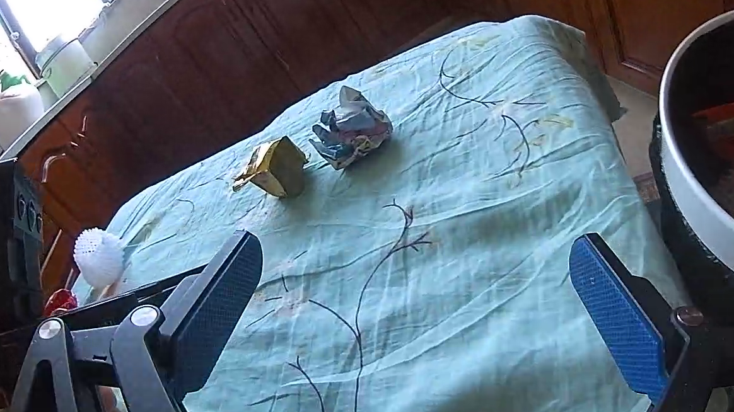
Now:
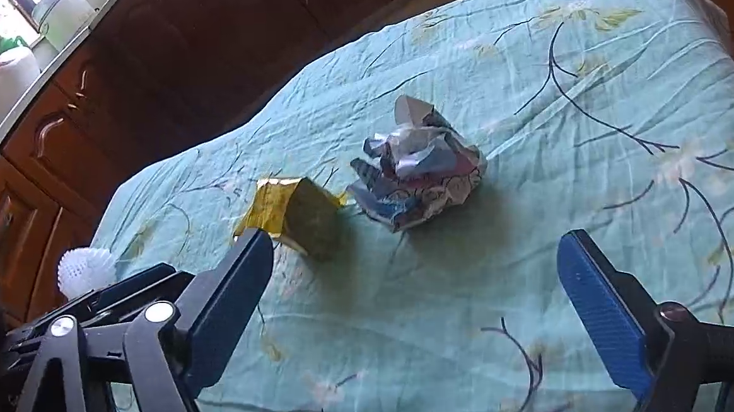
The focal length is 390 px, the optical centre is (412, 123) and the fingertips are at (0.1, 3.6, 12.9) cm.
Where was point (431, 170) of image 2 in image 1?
[359, 128]
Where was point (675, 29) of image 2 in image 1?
[516, 40]
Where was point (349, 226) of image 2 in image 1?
[310, 177]
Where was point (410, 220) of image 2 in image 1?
[345, 157]
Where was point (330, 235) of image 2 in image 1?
[298, 178]
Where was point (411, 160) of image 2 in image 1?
[346, 118]
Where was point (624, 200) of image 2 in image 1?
[468, 131]
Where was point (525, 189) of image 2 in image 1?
[414, 137]
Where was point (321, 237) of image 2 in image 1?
[293, 178]
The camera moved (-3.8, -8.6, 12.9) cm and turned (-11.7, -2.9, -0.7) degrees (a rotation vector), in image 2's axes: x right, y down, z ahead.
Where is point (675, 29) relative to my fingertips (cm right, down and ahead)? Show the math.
Match in image 1: (516, 40)
Lens distortion: too large to triangulate
Depth: about 18.3 cm
Right of the camera: about 15.2 cm
Down from the camera: about -5.5 cm
Offset = (right, down, depth) - fingertips = (15.2, -5.5, 18.3) - (0.1, 3.6, 12.9) = (15.1, -9.1, 5.4) cm
Is that point where the fingertips would close? no
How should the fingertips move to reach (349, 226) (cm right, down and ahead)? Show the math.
Match in image 1: (310, 177)
Lens distortion: small
Without the rotation = (310, 177) rotated by (11.7, 2.9, 0.7) degrees = (331, 96)
Disparity in y = 96 - 226 = -130 px
Pixels from centre = 96 - 123 = -27 px
Depth = (focal length * move down - pixels from centre * move ahead) / disparity = (390 * (-8.6) - (-27) * 12.9) / (-130) = (-3354 - (-348.3)) / (-130) = -3005.7 / (-130) = 23.1 cm
Right of the camera: about -3.9 cm
Down from the camera: about 6.3 cm
Offset = (right, down, depth) - fingertips = (-3.9, 6.3, 23.1) - (0.1, 3.6, 12.9) = (-4.0, 2.7, 10.2) cm
Is that point where the fingertips would close? no
